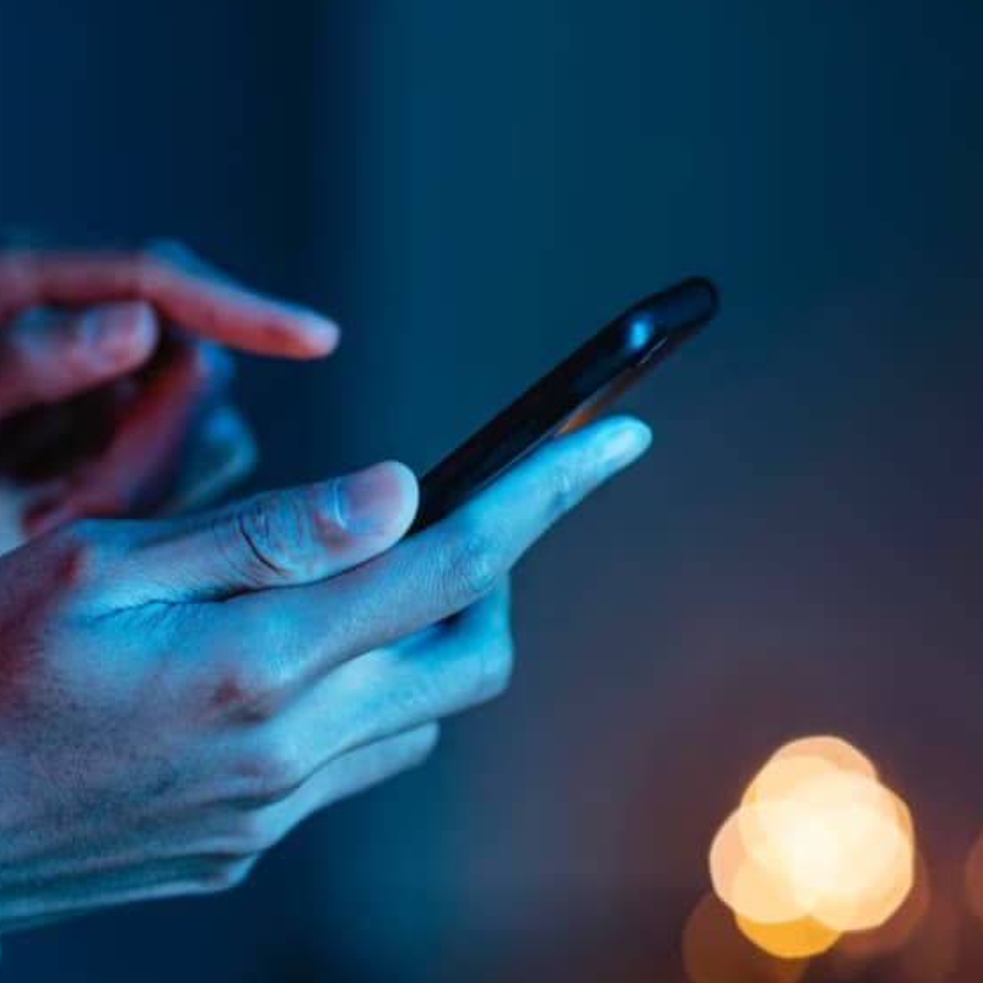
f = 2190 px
(1) How far is the black smartphone at (569, 394) from where the picture was taken? Roughly is fine. Tell me briefly.
Solution: Maybe 51 cm.
